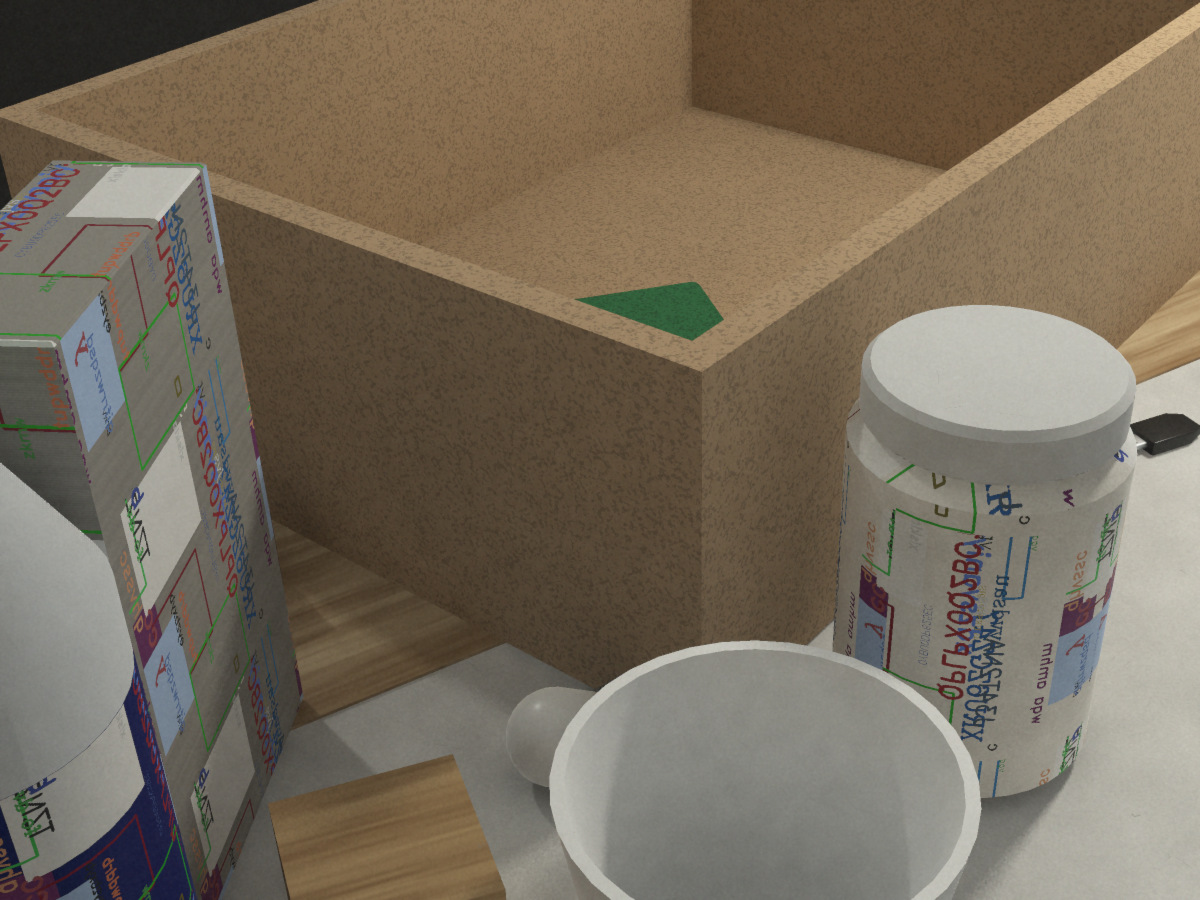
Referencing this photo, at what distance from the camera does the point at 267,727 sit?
0.423 metres

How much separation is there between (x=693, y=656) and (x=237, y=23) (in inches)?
30.03

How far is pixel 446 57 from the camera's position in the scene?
2.229 feet

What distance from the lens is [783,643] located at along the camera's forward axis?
35.1 cm

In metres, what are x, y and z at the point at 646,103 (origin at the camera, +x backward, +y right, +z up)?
(-0.805, 0.024, 0.179)

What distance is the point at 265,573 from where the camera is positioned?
41.7 cm

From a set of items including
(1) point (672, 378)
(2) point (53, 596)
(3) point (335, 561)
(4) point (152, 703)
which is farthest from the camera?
(3) point (335, 561)

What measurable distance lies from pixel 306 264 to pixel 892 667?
201mm

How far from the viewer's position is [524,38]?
715mm

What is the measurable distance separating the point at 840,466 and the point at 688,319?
133 millimetres

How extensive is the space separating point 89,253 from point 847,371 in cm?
20.5

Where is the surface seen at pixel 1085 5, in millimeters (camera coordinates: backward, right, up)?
(-674, 210, 192)

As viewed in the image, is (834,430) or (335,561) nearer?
(834,430)

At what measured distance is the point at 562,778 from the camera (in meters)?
0.318

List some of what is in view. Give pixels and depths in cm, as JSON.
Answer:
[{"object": "jar", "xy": [987, 526], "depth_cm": 36.0}]

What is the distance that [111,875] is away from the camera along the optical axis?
0.970ft

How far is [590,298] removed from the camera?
1.897ft

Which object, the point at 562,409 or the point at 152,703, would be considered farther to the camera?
the point at 562,409
